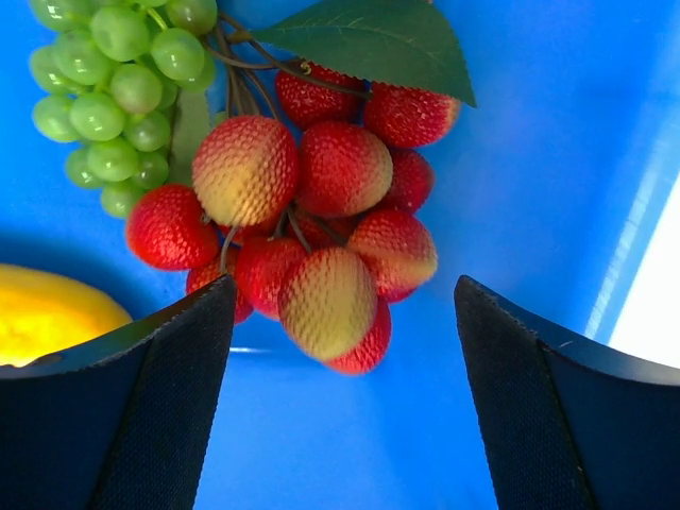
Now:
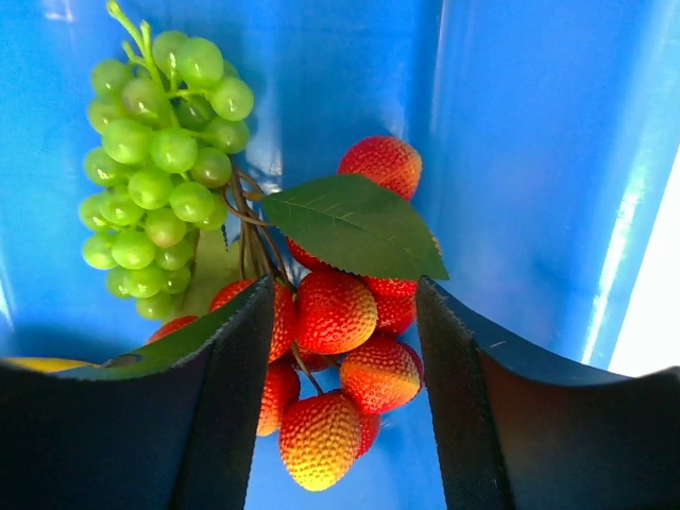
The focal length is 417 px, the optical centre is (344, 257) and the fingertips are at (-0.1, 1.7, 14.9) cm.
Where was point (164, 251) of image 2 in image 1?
[136, 125]
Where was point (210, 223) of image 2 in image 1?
[197, 83]
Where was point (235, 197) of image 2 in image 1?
[218, 41]
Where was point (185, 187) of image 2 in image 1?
[168, 35]
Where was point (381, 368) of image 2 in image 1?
[393, 252]
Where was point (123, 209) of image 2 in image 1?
[85, 62]
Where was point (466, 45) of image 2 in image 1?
out of view
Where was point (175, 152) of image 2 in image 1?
out of view
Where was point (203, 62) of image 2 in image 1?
out of view
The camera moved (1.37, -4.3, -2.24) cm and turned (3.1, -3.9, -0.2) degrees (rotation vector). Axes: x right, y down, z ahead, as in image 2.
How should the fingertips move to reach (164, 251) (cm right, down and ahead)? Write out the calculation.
Same point in image 1: (136, 125)
Lens distortion: small
With the camera's turn undone = (136, 125) rotated by (-3.1, 3.9, 0.2) degrees = (174, 152)
Parallax in y = 152 − 251 = -99 px
Pixels from centre = 152 − 257 = -105 px
Depth = (focal length × move down − pixels from centre × move ahead) ÷ parallax = (417 × (-4.3) − (-105) × (-2.24)) ÷ (-99) = (-1793.1 − 235.2) ÷ (-99) = -2028.3 ÷ (-99) = 20.5 cm
Right of the camera = (x − centre x) × depth ÷ focal length = (164 − 344) × 20.5 ÷ 417 = -8.8 cm
Down from the camera = (y − centre y) × depth ÷ focal length = (251 − 257) × 20.5 ÷ 417 = -0.3 cm
From the fingertips = (right, down, depth) − fingertips = (-8.8, -0.3, 20.5) − (-0.1, 1.7, 14.9) = (-8.7, -2.0, 5.6) cm
Would closing now pinch that exact spot? no
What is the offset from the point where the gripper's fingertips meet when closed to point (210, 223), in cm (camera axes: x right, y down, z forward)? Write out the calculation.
Same point in image 1: (197, 83)
Lens distortion: small
With the camera's turn undone = (197, 83) rotated by (-3.1, 3.9, 0.2) degrees = (231, 112)
Parallax in y = 112 − 223 = -111 px
Pixels from centre = 112 − 257 = -145 px
Depth = (focal length × move down − pixels from centre × move ahead) ÷ parallax = (417 × (-4.3) − (-145) × (-2.24)) ÷ (-111) = (-1793.1 − 324.8) ÷ (-111) = -2117.9 ÷ (-111) = 19.1 cm
Right of the camera = (x − centre x) × depth ÷ focal length = (210 − 344) × 19.1 ÷ 417 = -6.1 cm
Down from the camera = (y − centre y) × depth ÷ focal length = (223 − 257) × 19.1 ÷ 417 = -1.6 cm
From the fingertips = (right, down, depth) − fingertips = (-6.1, -1.6, 19.1) − (-0.1, 1.7, 14.9) = (-6.0, -3.3, 4.2) cm
Would closing now pinch that exact spot? no
